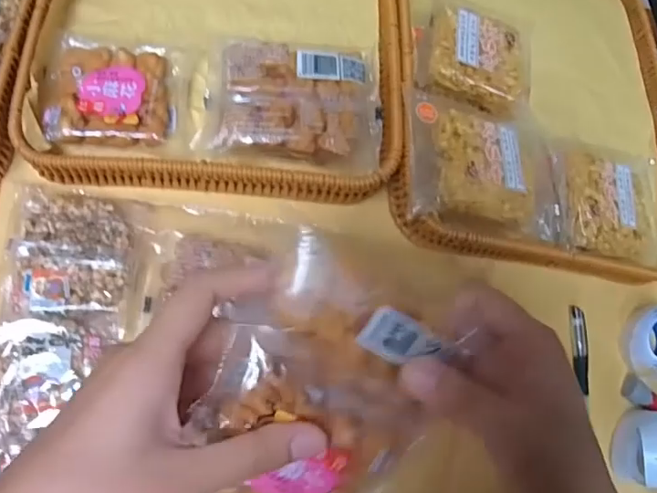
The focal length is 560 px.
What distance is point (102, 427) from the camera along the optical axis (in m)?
0.197

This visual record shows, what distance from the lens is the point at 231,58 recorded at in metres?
0.334

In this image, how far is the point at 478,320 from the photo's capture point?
26.9cm

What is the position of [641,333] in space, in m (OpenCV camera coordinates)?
(0.246, 0.058, 0.384)

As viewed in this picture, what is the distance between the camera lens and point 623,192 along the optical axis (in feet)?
1.176

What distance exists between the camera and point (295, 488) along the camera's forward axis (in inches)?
9.31

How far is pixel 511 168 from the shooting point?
1.119 feet

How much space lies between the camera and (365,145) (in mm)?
351

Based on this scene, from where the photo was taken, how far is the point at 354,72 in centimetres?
34.0

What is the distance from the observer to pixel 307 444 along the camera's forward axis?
228 millimetres
